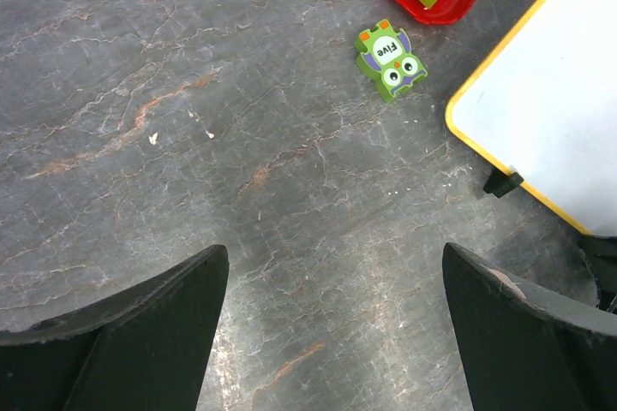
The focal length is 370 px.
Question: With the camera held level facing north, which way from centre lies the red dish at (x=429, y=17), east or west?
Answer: east

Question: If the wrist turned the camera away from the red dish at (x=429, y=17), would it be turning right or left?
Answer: left

